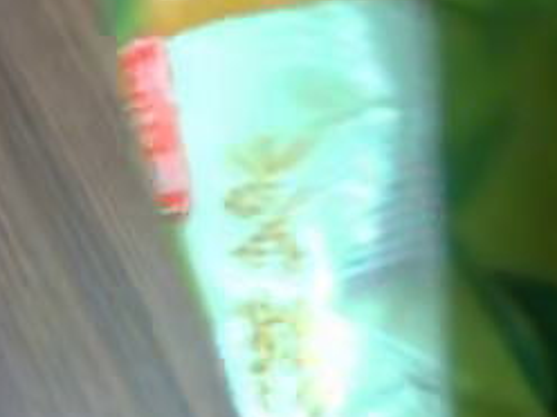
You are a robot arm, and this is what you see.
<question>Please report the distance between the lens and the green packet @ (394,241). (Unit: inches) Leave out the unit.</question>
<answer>2.4</answer>
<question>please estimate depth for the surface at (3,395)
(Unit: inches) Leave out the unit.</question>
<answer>6.5</answer>
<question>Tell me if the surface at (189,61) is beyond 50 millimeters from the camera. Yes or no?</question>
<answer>Yes.</answer>
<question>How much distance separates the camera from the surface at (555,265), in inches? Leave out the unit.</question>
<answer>2.4</answer>
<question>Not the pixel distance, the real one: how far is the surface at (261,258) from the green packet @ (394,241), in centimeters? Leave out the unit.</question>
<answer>1.3</answer>
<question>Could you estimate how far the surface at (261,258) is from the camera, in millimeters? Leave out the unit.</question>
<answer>67</answer>
